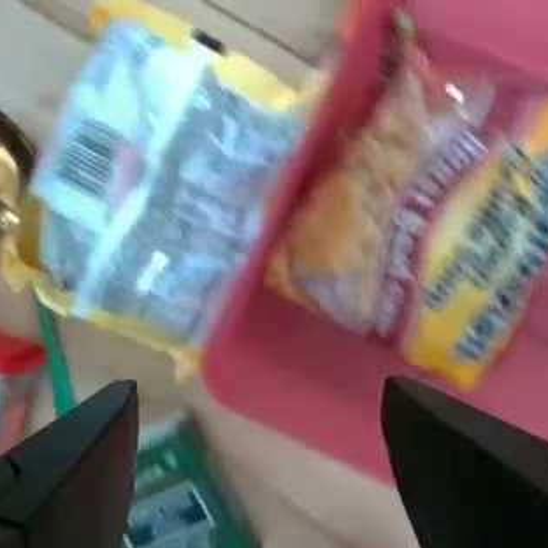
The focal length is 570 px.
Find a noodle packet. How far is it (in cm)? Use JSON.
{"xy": [459, 237], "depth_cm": 20.9}
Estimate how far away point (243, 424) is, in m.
0.28
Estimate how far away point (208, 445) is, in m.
0.28
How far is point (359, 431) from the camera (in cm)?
22.5
